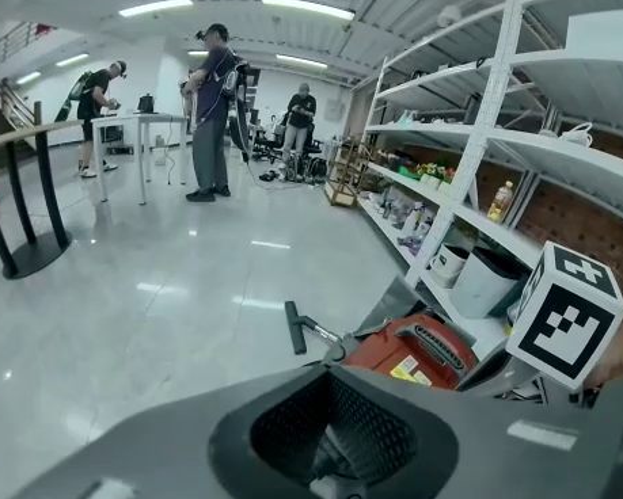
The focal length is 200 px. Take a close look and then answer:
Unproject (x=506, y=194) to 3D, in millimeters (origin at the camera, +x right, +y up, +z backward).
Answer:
(890, 275, -701)

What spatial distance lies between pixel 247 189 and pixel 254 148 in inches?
119.82

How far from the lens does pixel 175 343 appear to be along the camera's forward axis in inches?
25.03

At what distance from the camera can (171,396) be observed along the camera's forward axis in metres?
0.477

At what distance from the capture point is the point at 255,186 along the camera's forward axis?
2.553 m

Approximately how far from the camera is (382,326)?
0.365 meters

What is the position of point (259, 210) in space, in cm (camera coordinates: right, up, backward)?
(-47.2, 35.7, -185.4)

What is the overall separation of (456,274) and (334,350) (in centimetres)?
86.3

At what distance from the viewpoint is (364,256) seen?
1484 mm

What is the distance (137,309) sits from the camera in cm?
70.9

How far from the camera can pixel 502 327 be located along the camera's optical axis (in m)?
0.743

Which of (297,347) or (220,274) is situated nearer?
(297,347)

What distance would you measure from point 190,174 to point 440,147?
3078 mm

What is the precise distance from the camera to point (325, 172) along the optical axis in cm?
344.5

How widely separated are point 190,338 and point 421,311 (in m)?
0.782

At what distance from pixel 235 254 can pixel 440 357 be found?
1153mm

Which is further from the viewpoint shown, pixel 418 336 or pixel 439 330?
pixel 439 330

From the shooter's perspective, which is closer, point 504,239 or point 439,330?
point 439,330

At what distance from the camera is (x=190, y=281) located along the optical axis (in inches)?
36.50

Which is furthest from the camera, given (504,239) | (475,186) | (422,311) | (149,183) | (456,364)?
(149,183)

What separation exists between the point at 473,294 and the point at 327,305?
680 mm

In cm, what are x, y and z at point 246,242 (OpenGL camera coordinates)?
(-43.4, 5.3, -134.5)

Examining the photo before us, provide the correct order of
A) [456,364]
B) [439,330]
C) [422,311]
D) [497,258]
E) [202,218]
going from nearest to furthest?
[456,364] → [439,330] → [422,311] → [497,258] → [202,218]
